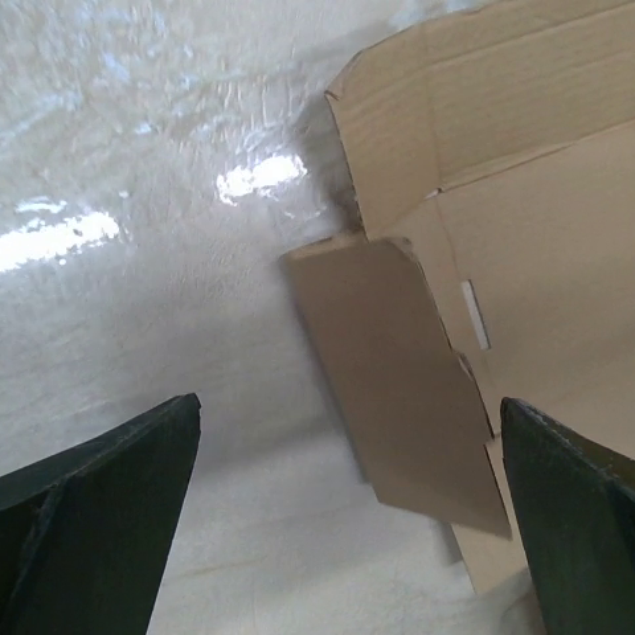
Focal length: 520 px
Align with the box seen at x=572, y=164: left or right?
Right

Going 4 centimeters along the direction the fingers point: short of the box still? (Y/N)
Y

